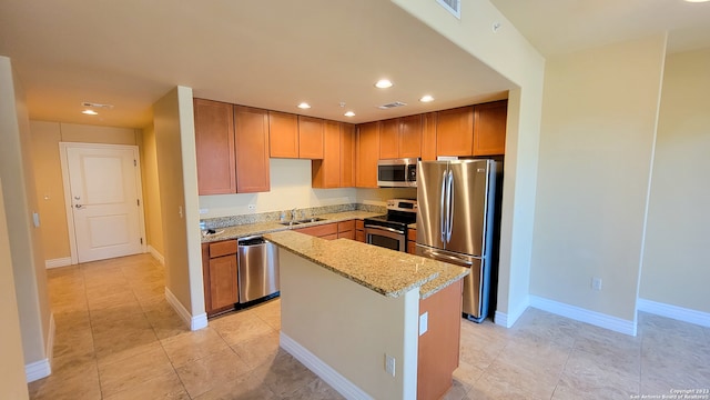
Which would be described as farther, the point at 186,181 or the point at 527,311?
the point at 527,311

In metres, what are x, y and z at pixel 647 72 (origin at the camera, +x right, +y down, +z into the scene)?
(2.60, -1.13, 2.63)

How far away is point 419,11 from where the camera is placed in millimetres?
1489

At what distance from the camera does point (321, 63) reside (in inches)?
83.8

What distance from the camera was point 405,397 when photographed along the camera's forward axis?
5.57 feet

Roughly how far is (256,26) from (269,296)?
3.01m

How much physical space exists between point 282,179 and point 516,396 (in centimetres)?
358

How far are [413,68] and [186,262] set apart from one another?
2.74m

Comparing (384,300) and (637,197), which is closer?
(384,300)

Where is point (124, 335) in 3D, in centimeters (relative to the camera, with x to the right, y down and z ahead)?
(-225, 132, 290)

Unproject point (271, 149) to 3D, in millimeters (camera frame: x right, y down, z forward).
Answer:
(-1074, -647, 3805)

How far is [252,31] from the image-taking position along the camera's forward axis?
1638 mm

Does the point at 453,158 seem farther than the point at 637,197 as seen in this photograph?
Yes

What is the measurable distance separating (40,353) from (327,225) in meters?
2.86

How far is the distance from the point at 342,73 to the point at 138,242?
5433 mm

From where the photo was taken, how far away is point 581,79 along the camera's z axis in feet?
9.66

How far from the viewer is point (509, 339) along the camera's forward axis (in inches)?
111

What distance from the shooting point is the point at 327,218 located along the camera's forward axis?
4.41m

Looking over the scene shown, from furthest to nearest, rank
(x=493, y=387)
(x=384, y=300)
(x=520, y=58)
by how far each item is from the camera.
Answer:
(x=520, y=58), (x=493, y=387), (x=384, y=300)

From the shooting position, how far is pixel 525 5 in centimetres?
205

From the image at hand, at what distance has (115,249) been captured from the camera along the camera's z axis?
5359 mm

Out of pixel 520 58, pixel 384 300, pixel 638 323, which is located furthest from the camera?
pixel 638 323

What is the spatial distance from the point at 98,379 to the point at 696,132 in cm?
578
